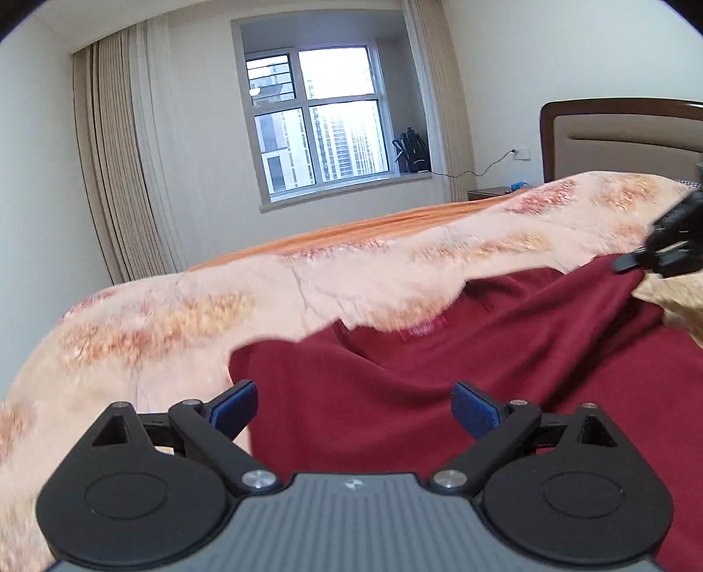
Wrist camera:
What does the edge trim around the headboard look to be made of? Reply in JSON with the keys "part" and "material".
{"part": "headboard trim", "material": "dark wood"}
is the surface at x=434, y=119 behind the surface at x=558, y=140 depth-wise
Yep
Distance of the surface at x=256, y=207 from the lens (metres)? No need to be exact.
2.4
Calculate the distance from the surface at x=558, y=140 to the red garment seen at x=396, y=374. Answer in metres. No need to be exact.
2.1
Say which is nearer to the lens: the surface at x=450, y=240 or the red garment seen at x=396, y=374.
red garment seen at x=396, y=374
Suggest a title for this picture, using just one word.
Laundry
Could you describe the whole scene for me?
This is a bedroom with pale walls, beige curtains and a window looking out on tall buildings. A dark red garment is spread over a bed with a pale, flower-patterned cover. A gripper with black and blue parts is in the foreground, and part of another dark gripper holds the fabric at the right.
